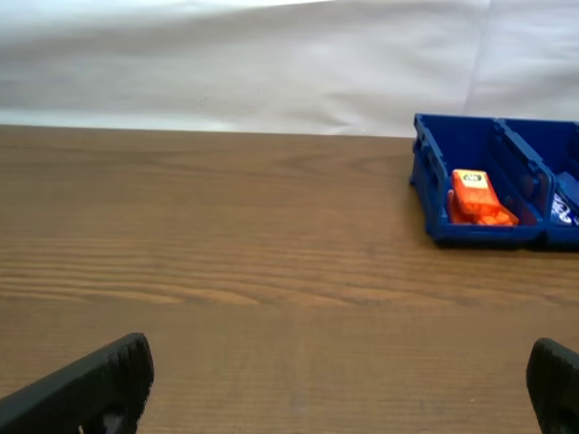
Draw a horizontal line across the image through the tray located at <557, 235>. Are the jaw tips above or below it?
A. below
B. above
A.
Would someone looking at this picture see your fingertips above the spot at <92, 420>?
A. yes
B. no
A.
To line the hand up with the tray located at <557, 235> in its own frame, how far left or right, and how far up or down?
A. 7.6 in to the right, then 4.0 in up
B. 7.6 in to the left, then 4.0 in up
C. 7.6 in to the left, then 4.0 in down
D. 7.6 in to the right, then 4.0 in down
D.
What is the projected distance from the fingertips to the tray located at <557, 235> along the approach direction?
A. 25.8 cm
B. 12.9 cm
A.
